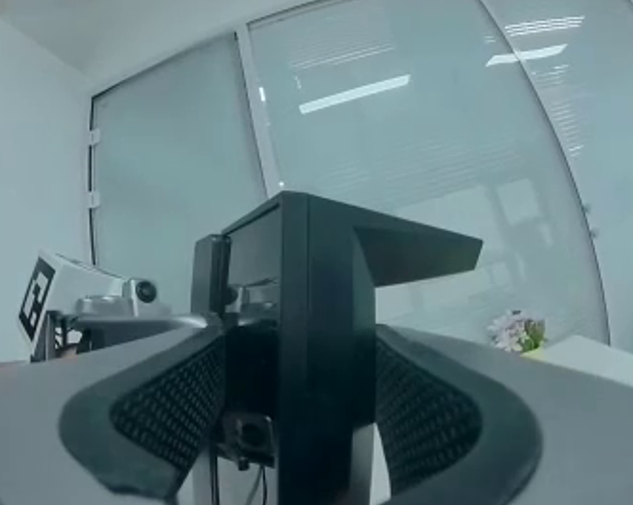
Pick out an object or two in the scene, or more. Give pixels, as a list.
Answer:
- white table [626,368]

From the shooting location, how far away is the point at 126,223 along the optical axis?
1.091 m

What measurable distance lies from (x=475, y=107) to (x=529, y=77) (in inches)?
11.63

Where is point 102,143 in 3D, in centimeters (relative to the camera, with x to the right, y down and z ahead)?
(-104.4, -48.1, 111.1)

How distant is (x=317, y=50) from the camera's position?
98.2cm

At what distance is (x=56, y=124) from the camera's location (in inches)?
36.69

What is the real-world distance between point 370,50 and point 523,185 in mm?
777

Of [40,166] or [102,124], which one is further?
[102,124]

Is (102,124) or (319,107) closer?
(319,107)

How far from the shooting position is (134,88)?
1.078 metres

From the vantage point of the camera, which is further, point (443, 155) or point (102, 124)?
point (102, 124)

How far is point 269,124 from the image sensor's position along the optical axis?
1005 millimetres

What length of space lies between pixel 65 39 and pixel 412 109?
1781 mm

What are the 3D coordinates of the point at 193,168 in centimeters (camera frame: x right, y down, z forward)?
(-48.5, -31.6, 103.5)

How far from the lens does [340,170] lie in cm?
98.0

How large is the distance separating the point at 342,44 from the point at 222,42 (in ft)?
1.778

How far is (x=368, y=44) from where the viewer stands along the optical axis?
956 millimetres

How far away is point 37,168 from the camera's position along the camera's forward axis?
0.853 metres
